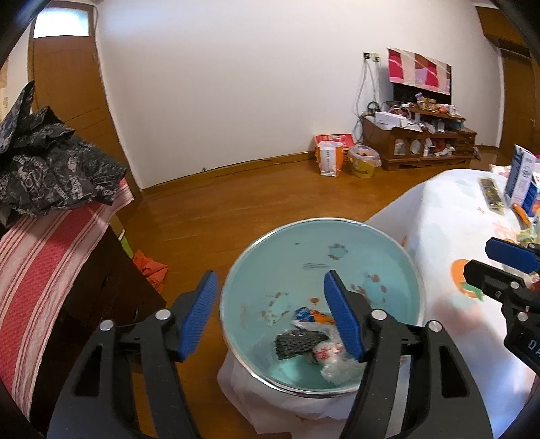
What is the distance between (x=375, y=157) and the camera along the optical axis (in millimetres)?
1426

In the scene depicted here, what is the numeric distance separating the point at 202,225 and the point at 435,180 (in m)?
1.339

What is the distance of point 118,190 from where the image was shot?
0.482 metres

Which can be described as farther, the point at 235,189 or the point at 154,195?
the point at 154,195

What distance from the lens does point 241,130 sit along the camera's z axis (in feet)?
5.759

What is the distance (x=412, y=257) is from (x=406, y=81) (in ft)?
6.850

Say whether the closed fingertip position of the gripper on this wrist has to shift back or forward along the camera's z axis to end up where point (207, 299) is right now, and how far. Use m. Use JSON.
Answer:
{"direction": "back", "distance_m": 0.031}

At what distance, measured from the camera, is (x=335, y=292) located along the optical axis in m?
0.095

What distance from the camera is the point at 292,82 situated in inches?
59.56

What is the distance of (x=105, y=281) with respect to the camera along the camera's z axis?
41.5cm

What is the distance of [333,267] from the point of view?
0.322 metres

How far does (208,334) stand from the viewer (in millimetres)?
785

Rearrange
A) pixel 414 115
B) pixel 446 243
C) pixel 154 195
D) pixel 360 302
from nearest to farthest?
pixel 360 302
pixel 446 243
pixel 414 115
pixel 154 195

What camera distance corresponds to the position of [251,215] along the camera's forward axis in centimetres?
139.2

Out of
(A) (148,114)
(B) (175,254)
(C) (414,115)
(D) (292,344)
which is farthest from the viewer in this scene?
(A) (148,114)

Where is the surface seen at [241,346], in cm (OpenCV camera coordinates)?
(-2.9, 12.3, 17.8)

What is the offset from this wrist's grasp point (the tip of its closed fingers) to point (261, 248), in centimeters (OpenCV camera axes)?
(-1.1, 0.0, 14.4)

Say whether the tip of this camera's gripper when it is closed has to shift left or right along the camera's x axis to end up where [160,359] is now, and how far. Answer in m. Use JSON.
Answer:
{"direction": "left", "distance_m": 0.035}

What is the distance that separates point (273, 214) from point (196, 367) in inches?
39.70

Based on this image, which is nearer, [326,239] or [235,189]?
[326,239]

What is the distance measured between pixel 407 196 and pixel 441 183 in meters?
0.090

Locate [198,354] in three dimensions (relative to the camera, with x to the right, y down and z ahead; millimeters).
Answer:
(-302, 556, 709)

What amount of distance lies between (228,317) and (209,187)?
5.721ft

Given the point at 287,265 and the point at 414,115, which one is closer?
the point at 287,265

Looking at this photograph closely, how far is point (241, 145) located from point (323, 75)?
1.024 m

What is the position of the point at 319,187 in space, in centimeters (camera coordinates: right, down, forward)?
(36.8, -26.4, 153.4)

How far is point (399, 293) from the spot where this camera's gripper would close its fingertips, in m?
0.186
